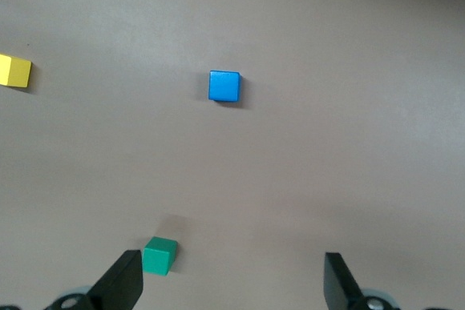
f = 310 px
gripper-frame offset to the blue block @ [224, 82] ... 1.6 inches to the left, 5.0 inches up and 14.9 inches forward
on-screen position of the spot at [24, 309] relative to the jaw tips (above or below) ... below
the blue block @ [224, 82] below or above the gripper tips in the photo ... above
